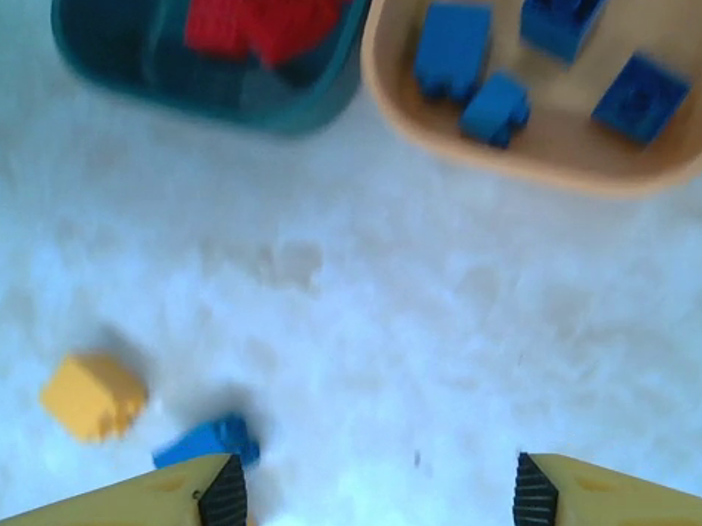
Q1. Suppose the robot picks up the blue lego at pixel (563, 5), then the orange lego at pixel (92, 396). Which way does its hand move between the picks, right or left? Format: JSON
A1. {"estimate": "left"}

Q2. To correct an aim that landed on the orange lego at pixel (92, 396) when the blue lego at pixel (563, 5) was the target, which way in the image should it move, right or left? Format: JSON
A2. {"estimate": "right"}

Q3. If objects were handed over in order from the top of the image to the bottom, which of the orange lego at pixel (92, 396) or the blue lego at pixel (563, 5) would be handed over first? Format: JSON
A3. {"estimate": "the blue lego"}

